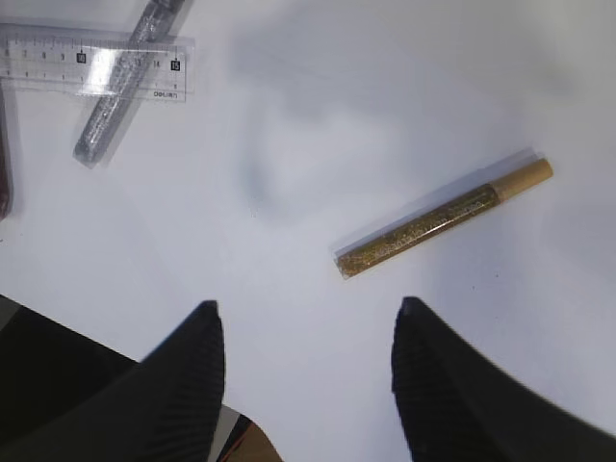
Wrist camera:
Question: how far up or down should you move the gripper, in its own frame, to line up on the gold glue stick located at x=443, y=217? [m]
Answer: down: 0.040

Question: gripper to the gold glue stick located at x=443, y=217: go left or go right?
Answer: right

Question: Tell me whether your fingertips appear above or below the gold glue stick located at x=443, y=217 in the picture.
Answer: below

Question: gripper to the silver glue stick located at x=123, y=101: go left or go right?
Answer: left

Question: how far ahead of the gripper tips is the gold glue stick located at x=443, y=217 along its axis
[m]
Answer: 0.140

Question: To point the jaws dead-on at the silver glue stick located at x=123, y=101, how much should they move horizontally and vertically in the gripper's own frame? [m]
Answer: left: 0.097, up: 0.020

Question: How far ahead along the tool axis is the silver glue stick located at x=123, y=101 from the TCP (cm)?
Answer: 16.8

